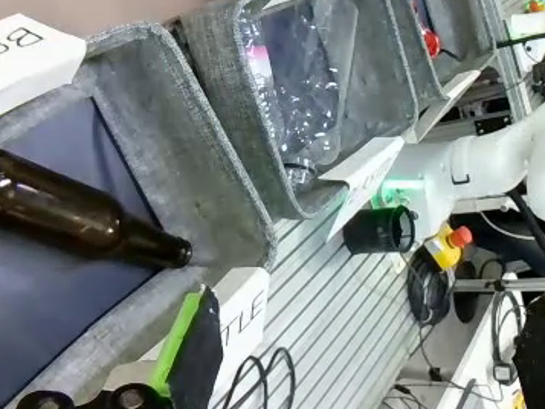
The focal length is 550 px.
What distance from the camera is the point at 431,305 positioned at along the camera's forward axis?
114.9 cm

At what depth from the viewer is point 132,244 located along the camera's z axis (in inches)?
17.44

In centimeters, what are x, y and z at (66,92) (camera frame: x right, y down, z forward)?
(-17.5, -9.2, 43.8)

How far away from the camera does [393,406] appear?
3.341ft

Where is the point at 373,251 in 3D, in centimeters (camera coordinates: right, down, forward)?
(17.6, 8.3, 95.7)

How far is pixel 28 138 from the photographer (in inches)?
16.22

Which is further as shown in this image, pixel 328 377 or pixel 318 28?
pixel 328 377

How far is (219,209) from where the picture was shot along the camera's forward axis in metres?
0.471

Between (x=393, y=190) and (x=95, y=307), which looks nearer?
(x=95, y=307)

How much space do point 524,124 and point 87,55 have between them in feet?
2.532

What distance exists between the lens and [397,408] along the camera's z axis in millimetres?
1010

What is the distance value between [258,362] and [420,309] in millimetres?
482

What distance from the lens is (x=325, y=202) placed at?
1.806ft

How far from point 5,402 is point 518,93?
5.912ft

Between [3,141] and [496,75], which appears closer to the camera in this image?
[3,141]

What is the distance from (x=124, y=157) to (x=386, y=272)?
0.686 metres

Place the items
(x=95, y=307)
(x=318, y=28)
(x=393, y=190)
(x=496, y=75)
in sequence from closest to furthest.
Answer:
1. (x=95, y=307)
2. (x=318, y=28)
3. (x=393, y=190)
4. (x=496, y=75)

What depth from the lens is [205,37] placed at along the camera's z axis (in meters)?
0.486

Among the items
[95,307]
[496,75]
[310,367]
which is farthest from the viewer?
[496,75]

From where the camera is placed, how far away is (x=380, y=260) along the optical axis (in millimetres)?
1036

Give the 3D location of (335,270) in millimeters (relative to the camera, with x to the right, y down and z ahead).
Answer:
(104, 112, 922)

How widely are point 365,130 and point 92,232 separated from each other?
0.423 metres

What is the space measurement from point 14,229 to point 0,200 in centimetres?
3.0
